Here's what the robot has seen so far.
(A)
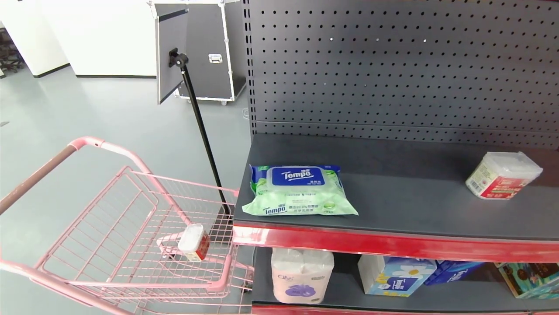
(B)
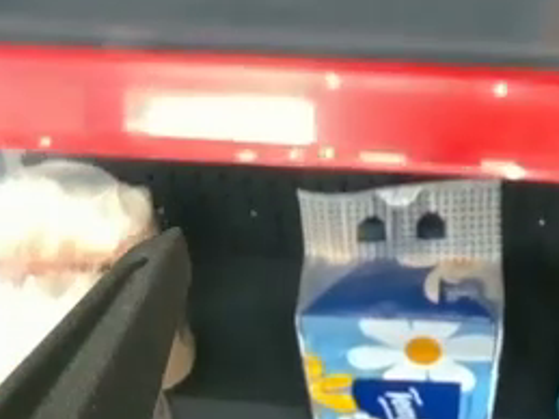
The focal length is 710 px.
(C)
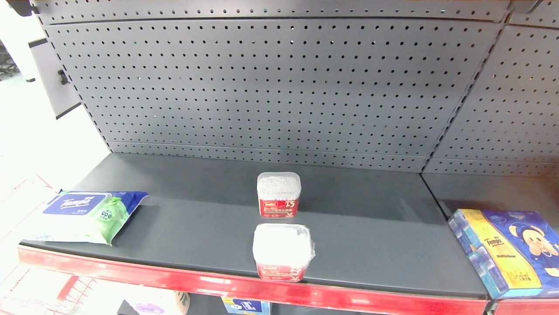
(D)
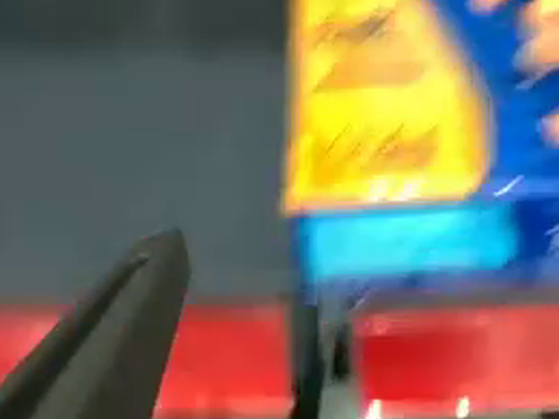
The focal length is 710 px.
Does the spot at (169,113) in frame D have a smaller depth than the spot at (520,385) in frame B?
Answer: Yes
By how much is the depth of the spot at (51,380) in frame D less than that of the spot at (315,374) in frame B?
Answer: 39.5 cm
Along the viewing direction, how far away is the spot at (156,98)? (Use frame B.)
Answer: 28.5 cm
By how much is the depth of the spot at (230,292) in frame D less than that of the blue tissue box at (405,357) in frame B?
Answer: 22.8 cm
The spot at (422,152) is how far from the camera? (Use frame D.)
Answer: 19.7 cm
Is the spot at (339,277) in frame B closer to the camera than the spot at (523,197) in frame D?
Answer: No
